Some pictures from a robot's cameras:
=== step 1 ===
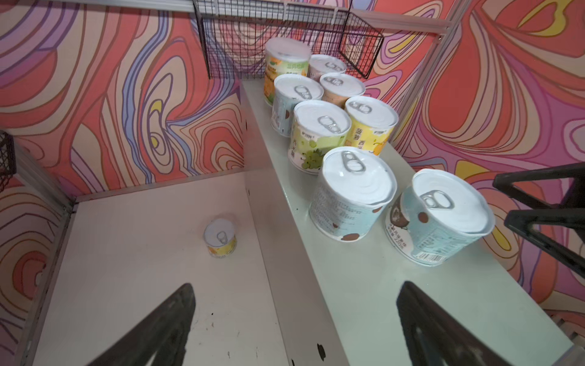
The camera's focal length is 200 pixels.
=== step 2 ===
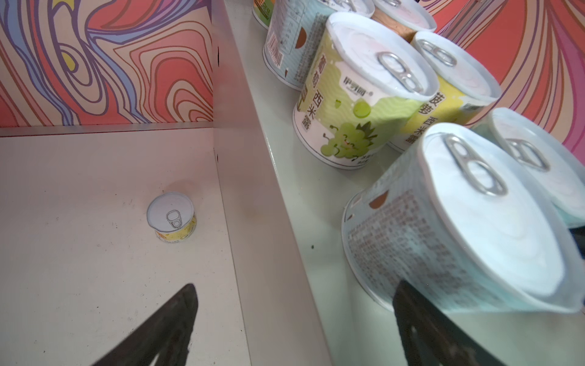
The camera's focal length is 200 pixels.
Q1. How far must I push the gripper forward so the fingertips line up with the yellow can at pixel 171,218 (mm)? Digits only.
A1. 240

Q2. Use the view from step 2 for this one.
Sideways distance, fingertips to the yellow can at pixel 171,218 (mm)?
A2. left by 218

